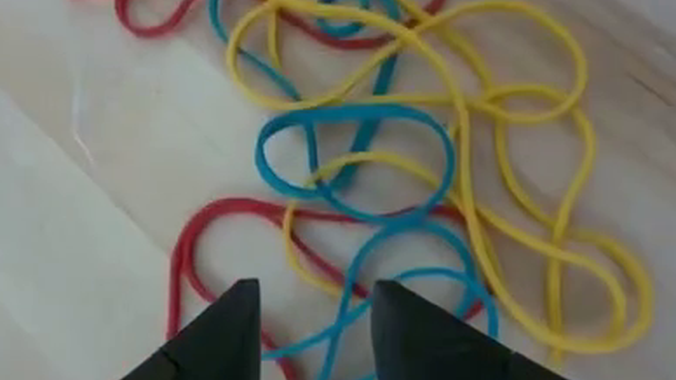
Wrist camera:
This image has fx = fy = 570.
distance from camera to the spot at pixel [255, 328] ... 8 centimetres
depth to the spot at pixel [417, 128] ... 15 centimetres
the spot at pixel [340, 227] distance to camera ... 14 centimetres
